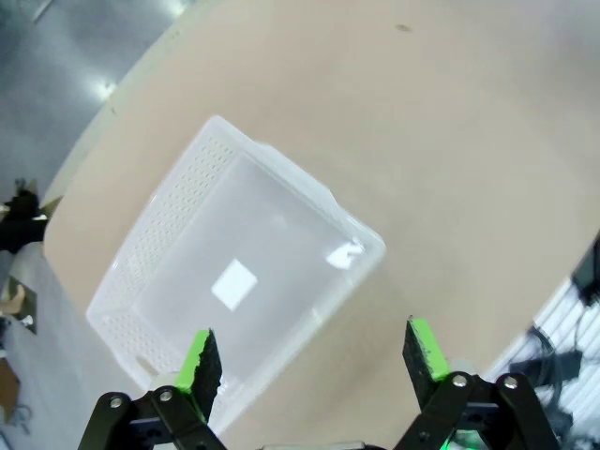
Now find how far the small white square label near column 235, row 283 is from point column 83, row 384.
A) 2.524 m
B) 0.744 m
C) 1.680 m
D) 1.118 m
C
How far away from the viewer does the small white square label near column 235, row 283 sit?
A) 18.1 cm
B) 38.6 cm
B
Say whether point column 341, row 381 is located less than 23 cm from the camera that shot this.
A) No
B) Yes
A
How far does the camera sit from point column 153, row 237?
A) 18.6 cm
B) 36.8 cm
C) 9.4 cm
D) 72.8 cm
B
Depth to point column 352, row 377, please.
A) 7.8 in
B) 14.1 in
B
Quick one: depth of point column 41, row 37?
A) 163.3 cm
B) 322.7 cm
A
